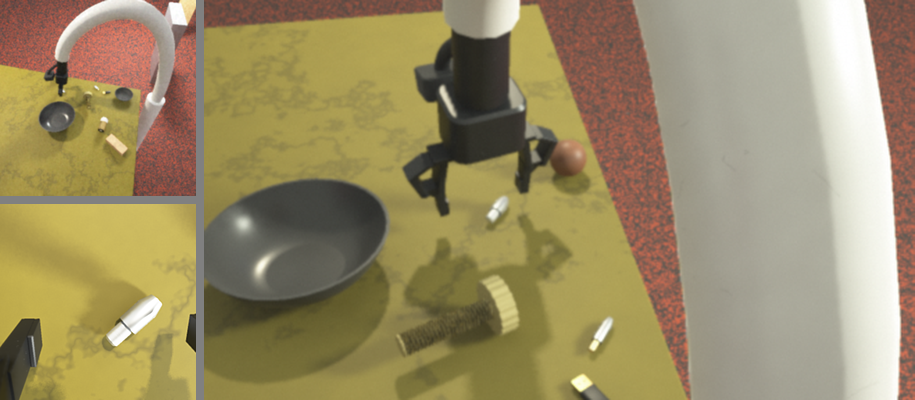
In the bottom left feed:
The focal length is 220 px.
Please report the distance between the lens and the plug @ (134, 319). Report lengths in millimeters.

121

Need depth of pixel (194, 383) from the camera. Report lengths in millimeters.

146

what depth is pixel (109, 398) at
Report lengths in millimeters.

142

